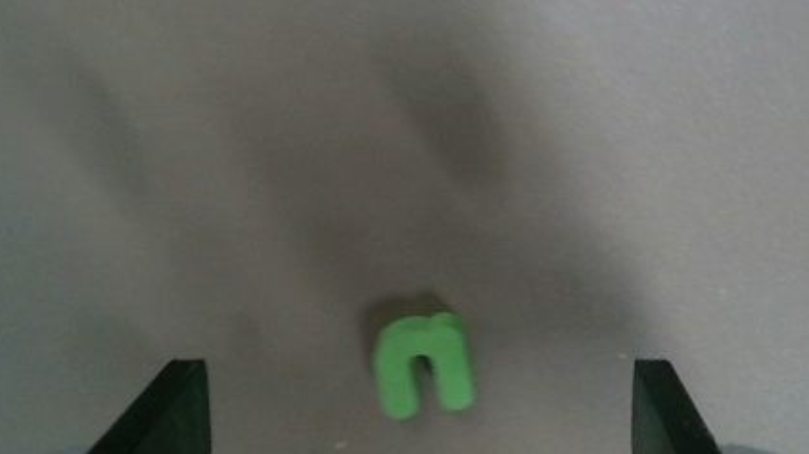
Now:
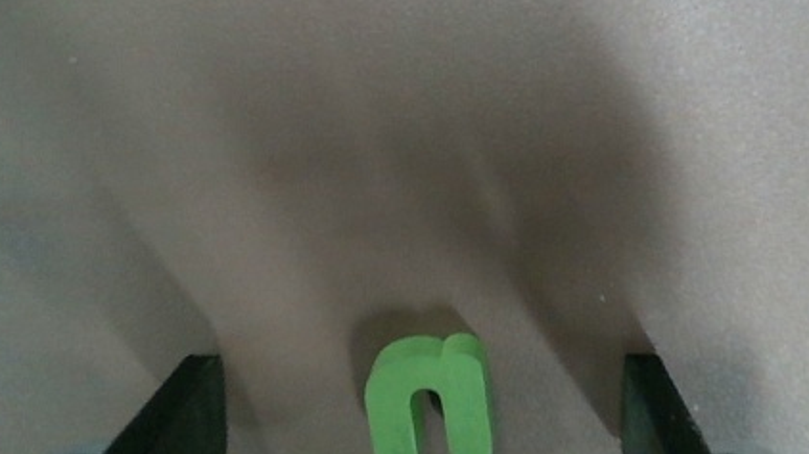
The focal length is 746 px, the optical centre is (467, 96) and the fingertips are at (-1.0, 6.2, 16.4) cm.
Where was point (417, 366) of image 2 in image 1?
[412, 339]
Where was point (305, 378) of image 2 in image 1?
[320, 351]
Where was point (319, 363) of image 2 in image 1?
[331, 339]
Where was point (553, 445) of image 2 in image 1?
[522, 392]
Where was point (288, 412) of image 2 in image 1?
[309, 379]
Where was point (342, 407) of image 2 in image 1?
[354, 373]
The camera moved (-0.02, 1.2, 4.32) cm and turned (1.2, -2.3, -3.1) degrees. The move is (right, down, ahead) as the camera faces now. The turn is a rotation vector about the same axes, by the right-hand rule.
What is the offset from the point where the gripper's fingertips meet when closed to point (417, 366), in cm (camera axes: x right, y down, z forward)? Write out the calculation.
Match in image 1: (412, 339)
Lens distortion: small, but the point shifts too little to triangulate reliably
Estimated depth ~ 14.1 cm
Right of the camera = (x - centre x) * depth / focal length = (417 - 467) * 14.1 / 746 = -0.9 cm
Down from the camera = (y - centre y) * depth / focal length = (366 - 96) * 14.1 / 746 = 5.1 cm
From the fingertips = (right, down, depth) - fingertips = (-0.9, 5.1, 14.1) - (-1.0, 6.2, 16.4) = (0.1, -1.1, -2.3) cm
Would closing now pinch that exact spot? maybe
